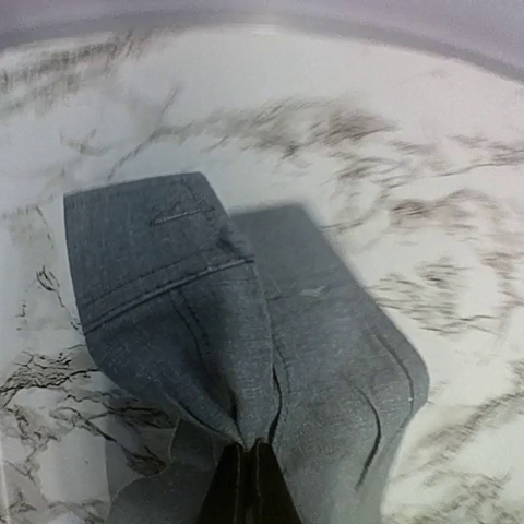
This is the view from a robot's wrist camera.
How far forward until the jaws are level with the grey cloth at x=352, y=379? A rough figure will do.
Answer:
That'd be 62 mm.
Determine the left-right offset of the grey cloth at x=352, y=379 from the fingertips. A rough figure will do.
Answer:
It comes to 48 mm to the right.
